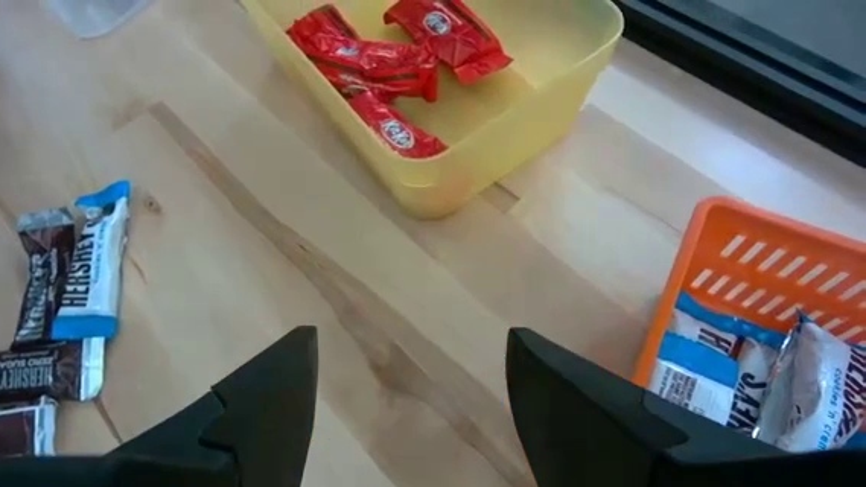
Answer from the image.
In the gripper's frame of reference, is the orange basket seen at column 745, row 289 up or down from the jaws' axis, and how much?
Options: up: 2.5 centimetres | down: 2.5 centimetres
down: 2.5 centimetres
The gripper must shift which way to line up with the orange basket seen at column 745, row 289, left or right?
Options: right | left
right
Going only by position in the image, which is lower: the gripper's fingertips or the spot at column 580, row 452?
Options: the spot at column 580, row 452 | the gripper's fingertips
the spot at column 580, row 452
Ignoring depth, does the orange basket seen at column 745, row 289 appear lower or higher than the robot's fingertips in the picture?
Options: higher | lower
higher
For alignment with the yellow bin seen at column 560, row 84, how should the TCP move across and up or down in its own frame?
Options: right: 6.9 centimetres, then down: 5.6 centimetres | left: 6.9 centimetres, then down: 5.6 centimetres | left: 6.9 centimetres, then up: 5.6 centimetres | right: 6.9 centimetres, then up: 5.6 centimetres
right: 6.9 centimetres, then up: 5.6 centimetres
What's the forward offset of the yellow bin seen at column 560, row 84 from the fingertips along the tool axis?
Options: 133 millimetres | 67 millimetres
133 millimetres
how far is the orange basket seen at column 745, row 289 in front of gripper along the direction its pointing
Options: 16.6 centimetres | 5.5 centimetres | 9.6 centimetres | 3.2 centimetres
9.6 centimetres
